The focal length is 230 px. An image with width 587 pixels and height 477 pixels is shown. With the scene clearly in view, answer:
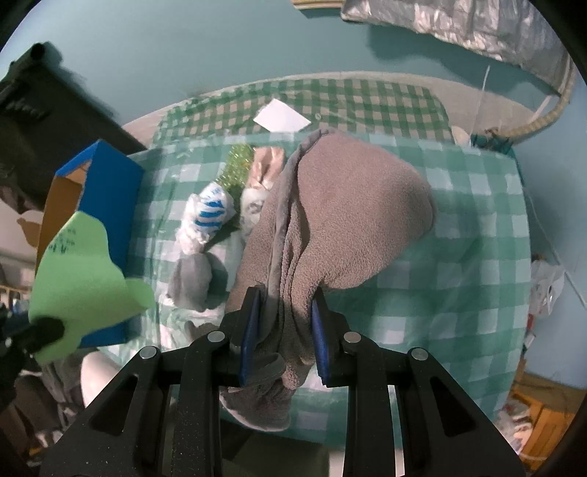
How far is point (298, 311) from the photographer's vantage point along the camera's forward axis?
0.11 m

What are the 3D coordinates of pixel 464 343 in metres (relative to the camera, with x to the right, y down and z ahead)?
(0.203, 0.120, 0.172)

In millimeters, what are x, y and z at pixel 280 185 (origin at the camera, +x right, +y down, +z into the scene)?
(-2, -35, 148)

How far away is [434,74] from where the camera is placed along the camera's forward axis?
51.8cm

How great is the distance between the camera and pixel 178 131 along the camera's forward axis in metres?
0.80

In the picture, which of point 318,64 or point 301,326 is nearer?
point 301,326

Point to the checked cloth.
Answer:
(458, 257)

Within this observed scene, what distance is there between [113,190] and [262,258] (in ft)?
0.97

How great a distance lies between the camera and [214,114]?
2.545ft

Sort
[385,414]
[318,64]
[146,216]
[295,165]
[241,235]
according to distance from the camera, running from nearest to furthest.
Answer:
[385,414] → [295,165] → [241,235] → [146,216] → [318,64]

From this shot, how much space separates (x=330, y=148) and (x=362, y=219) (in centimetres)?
6.5

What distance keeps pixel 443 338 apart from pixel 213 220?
281 millimetres

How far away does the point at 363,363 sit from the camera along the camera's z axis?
0.197 feet

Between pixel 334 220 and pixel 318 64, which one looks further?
pixel 318 64

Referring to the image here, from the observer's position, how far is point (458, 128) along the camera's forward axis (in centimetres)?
64.9

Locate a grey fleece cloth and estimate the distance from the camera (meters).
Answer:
[349,209], 0.120 meters

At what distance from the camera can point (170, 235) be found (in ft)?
0.94

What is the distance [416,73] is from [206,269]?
893 mm

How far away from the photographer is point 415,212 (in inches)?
4.30
